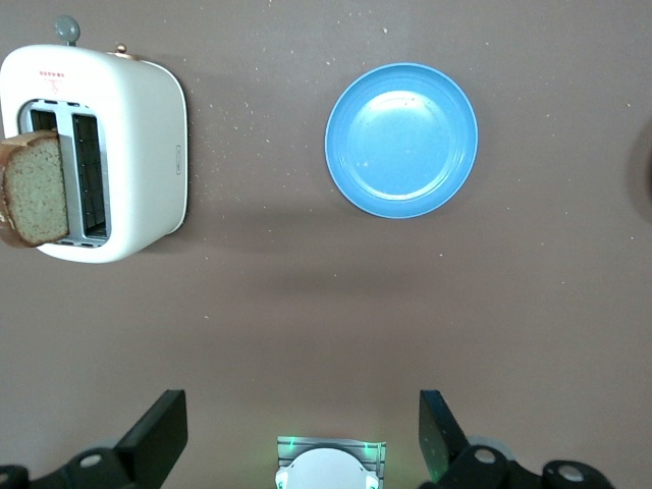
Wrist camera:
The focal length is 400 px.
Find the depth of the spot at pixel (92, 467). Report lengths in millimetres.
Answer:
approximately 101 millimetres
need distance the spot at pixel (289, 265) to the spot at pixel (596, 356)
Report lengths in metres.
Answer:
approximately 0.513 metres
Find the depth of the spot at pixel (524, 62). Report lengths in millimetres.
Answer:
approximately 503 millimetres
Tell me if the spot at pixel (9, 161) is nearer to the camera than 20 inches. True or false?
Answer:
true
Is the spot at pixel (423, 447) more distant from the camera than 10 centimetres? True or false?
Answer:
true
